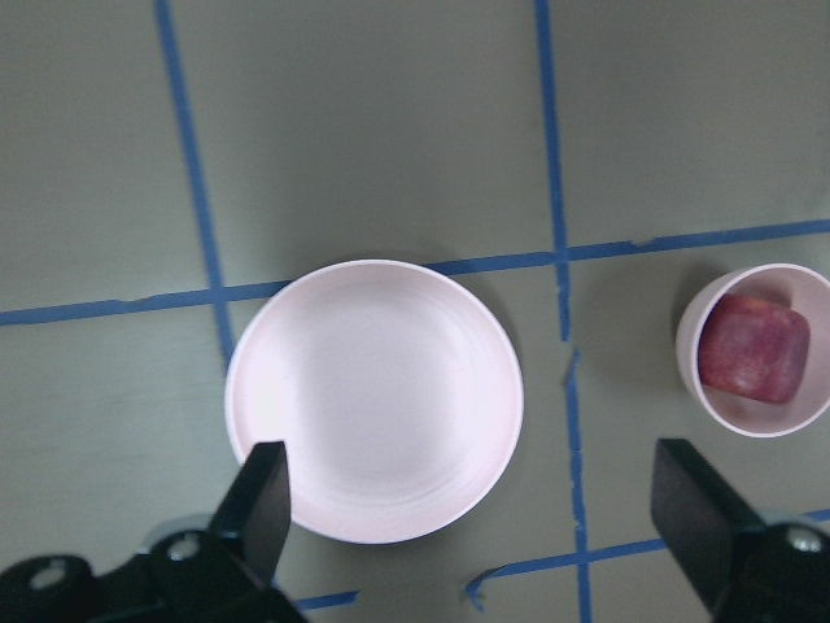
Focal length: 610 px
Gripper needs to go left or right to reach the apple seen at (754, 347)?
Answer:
right
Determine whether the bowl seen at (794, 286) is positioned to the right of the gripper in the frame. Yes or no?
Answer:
yes
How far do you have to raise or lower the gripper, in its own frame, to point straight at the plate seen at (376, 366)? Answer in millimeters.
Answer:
56 mm down
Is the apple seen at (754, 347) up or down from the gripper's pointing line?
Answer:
down
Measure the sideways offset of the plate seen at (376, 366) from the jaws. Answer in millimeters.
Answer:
52 mm left
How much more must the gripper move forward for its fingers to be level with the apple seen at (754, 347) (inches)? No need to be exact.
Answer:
10 in
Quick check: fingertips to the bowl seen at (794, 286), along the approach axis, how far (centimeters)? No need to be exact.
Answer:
28 cm
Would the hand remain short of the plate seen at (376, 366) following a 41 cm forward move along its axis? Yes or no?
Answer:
no
